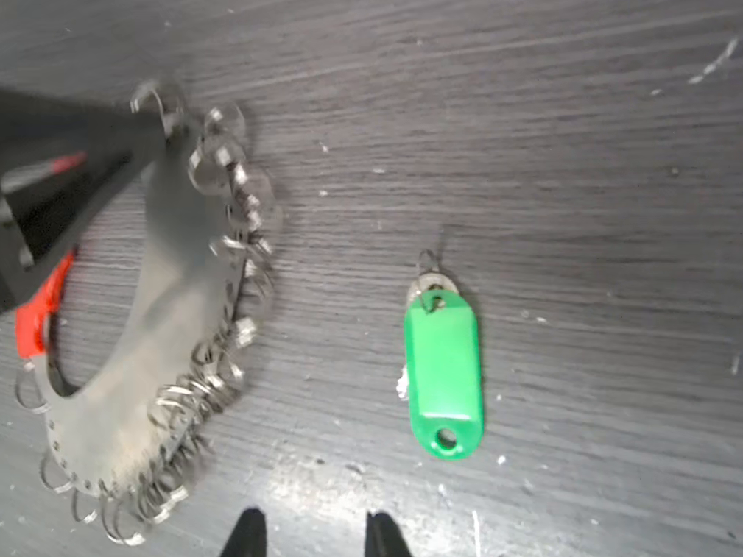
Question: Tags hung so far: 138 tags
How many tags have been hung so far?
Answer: So far, 138 tags have been hung.

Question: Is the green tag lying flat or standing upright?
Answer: Flat

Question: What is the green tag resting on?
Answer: The green tag is lying on a dark, wood-grained surface.

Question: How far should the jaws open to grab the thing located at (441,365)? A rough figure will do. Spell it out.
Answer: two centimetres

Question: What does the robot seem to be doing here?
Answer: It seems to be handling a curved metal holder lined with small rings, perhaps to hang a tag on it.

